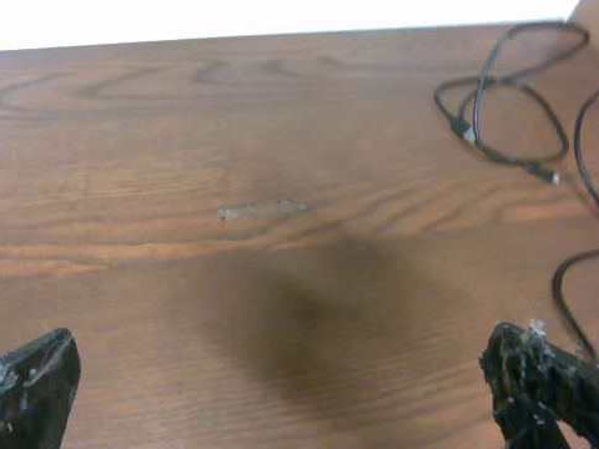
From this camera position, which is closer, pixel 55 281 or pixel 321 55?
pixel 55 281

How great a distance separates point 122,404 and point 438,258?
278 mm

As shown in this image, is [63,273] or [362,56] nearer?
[63,273]

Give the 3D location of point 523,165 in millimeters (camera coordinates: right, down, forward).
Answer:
(235, -63, 440)

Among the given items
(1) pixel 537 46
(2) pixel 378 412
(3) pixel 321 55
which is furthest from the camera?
(1) pixel 537 46

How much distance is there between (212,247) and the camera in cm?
35.3

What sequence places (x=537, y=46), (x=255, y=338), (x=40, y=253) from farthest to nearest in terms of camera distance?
(x=537, y=46), (x=40, y=253), (x=255, y=338)

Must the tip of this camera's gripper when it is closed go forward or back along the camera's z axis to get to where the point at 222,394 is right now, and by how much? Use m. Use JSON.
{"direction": "forward", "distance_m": 0.190}

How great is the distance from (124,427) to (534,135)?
0.496m

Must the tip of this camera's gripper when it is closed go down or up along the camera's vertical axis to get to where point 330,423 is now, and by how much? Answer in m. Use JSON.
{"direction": "down", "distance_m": 0.103}

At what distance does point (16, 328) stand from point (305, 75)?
0.408 m

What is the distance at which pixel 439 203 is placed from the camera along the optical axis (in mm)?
402

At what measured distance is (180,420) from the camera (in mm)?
272

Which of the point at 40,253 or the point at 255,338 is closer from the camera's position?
the point at 255,338

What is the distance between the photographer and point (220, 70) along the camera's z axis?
0.503 m

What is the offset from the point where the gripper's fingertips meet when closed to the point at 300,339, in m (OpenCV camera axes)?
(0.007, 0.054, 0.217)

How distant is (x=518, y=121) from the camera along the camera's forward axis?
0.485m

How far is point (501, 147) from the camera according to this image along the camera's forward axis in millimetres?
456

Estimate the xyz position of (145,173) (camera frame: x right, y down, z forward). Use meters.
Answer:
(-0.155, -0.051, 0.396)

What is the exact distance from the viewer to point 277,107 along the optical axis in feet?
1.539

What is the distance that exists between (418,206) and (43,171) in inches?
14.70

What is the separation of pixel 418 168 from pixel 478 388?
0.217m

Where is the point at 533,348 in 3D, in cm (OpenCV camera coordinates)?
(4.6, 2.4, 8.2)

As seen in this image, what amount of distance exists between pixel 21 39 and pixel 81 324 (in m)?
0.416

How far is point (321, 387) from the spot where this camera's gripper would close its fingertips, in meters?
0.216

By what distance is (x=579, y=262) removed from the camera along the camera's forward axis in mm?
375

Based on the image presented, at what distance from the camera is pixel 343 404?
0.945ft
